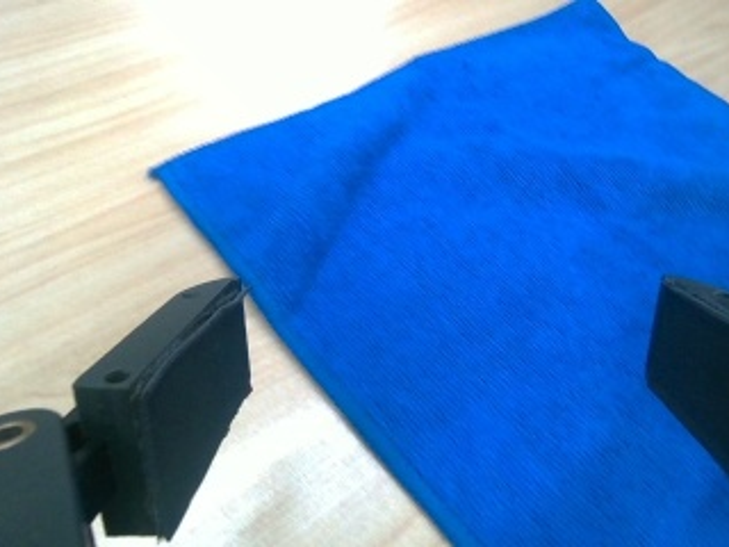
If I drew a straight line from the spot at pixel (133,229) to the cloth seen at (550,194), how long would it be? No need to be exact.
approx. 7 inches

Not the pixel distance, the real one: how far is the spot at pixel (390,126) from the spot at pixel (700,386)? No need to be exact.
approx. 7 inches

How far into the scene is the cloth seen at (550,194), counting from the camera? No need to be exact.
approx. 9 inches

Which one is closer to the lens, the spot at pixel (171,135) or the spot at pixel (639,101), in this image?
the spot at pixel (171,135)

